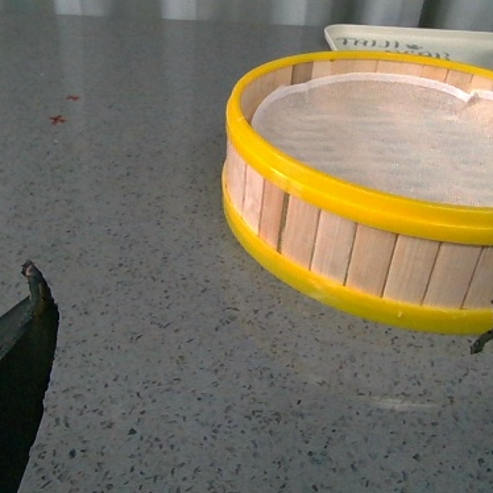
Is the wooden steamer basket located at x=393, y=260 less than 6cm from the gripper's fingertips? no
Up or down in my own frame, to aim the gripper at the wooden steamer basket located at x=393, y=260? down
